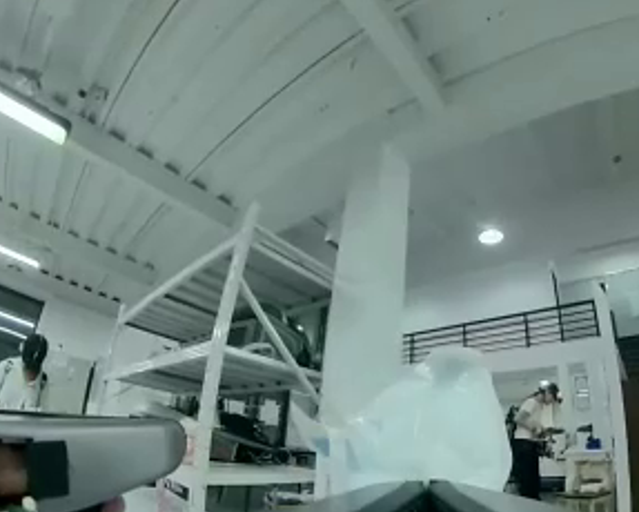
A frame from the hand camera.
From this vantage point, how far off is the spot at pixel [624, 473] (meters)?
1.388

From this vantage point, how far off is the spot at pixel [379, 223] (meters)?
1.551

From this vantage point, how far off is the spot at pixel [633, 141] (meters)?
3.984

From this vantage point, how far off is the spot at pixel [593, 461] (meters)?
1.743

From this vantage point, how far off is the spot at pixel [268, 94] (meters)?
1.980

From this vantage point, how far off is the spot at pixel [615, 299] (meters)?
4.726

